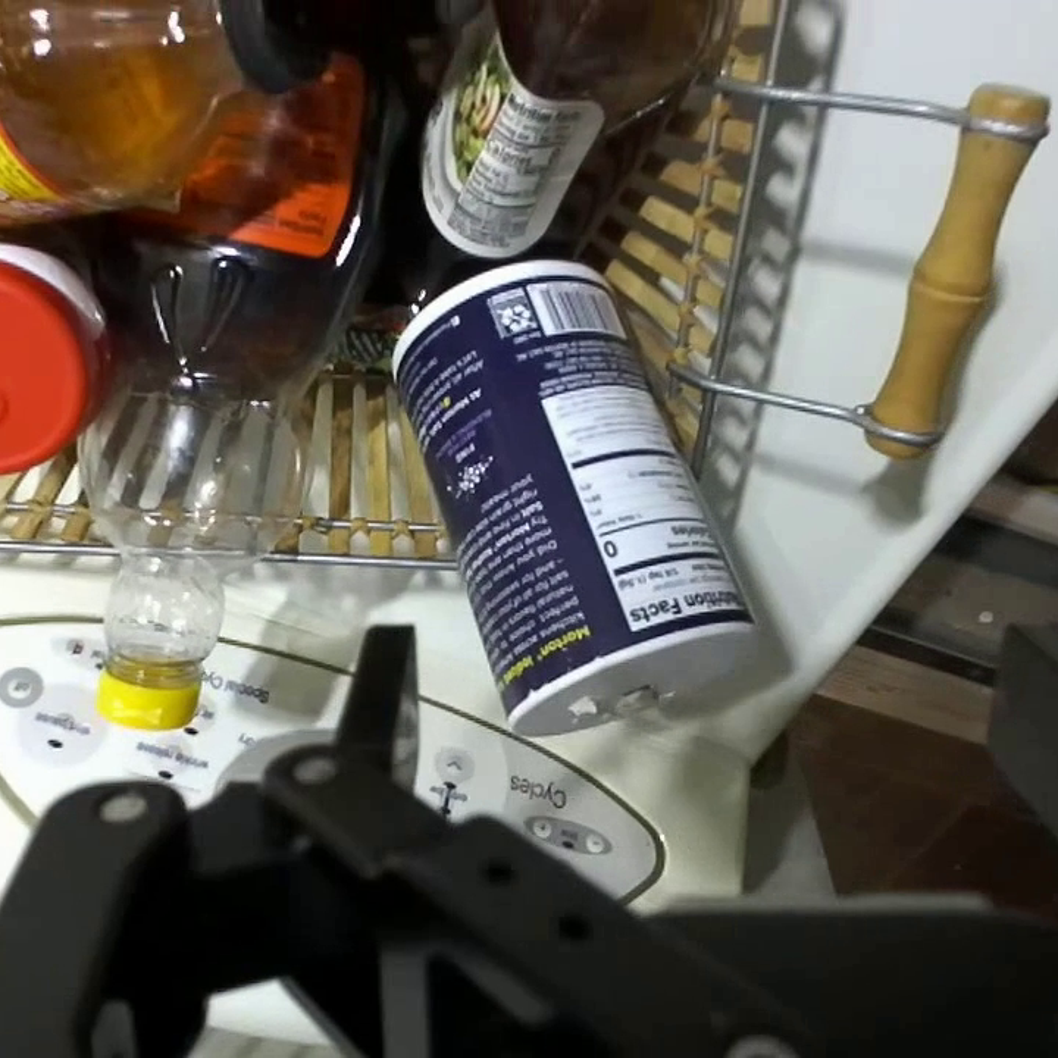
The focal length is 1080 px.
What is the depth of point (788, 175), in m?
0.422
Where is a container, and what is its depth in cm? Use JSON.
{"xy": [613, 622], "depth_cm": 30.6}
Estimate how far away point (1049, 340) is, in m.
0.458
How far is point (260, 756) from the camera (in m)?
0.500
